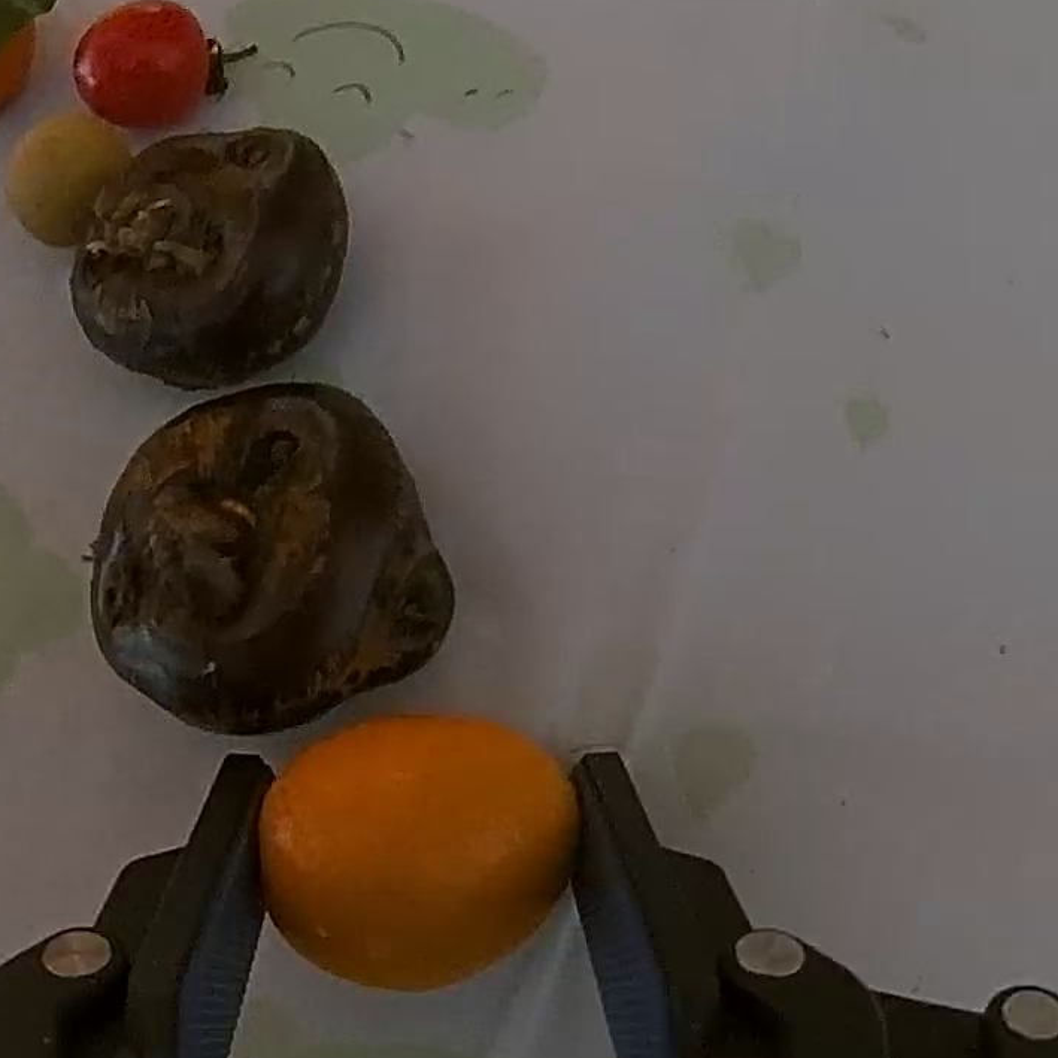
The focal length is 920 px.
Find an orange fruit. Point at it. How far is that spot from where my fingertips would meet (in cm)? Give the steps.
Where the fingertips would meet: at (427, 787), depth ≈ 12.9 cm
Orange fruit: at (418, 848), depth ≈ 9.5 cm
Forward = object depth - fingertip depth = 9.5 - 12.9 = -3.4 cm
Right of the fingertips ≈ -0.1 cm
Down from the fingertips ≈ -0.3 cm
Total distance = √(forward² + right² + down²) = √((-3.4)² + (-0.1)² + (-0.3)²) = 3.4 cm
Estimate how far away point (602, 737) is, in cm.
12.3
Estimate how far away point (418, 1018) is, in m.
0.118
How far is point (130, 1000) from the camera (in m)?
0.070
